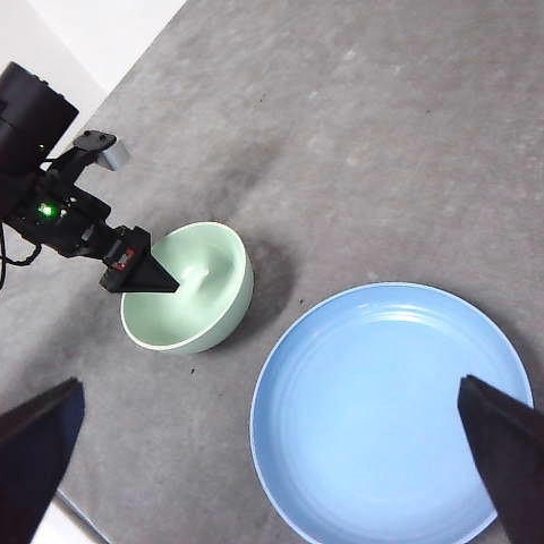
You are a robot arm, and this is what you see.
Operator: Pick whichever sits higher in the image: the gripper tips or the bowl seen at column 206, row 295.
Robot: the bowl seen at column 206, row 295
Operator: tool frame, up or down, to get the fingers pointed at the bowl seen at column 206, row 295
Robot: down
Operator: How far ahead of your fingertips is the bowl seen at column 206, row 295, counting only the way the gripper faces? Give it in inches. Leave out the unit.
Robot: 14.3
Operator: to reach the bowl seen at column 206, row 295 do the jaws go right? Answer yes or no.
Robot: no
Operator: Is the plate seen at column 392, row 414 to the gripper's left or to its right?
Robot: right
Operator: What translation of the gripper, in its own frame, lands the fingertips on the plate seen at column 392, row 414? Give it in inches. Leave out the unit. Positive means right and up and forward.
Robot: [3.5, -6.3, 8.0]
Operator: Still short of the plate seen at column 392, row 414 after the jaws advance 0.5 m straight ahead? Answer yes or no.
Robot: no
